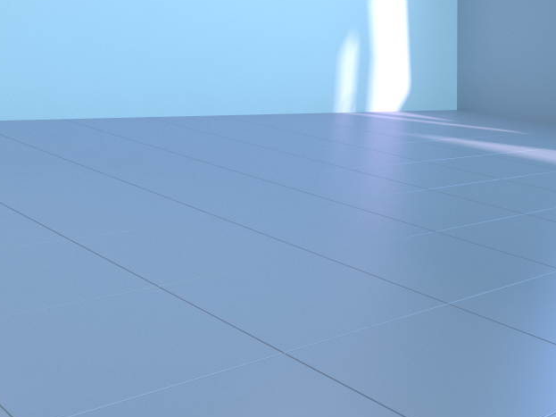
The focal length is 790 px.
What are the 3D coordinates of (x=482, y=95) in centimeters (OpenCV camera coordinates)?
(124, -69, 476)

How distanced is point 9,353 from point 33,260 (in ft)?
1.43

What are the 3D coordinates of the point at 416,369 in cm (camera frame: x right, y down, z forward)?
(20, 23, 113)

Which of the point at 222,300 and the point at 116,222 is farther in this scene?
the point at 116,222

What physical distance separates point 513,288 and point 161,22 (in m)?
2.52

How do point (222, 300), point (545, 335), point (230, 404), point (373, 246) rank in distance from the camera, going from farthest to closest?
point (373, 246) > point (222, 300) > point (545, 335) > point (230, 404)

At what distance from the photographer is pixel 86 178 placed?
2306mm

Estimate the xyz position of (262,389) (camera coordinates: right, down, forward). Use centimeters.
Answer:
(-2, 24, 105)

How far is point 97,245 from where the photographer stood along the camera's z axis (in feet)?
5.47

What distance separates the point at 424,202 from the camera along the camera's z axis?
2240mm

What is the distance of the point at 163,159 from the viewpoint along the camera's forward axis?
267 cm

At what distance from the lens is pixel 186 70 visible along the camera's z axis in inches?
147

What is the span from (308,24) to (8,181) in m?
2.27

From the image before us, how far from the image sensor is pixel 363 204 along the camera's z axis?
2175 mm

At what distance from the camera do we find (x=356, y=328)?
1.28m

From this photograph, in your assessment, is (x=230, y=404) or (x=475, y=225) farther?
(x=475, y=225)

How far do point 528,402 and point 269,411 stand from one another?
354mm

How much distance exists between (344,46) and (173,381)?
135 inches

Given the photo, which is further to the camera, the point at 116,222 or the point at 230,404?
the point at 116,222

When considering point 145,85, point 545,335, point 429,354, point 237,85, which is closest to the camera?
point 429,354

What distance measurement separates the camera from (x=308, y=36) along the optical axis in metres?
4.12

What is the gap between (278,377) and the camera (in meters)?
1.09

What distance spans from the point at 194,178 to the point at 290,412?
4.81 feet
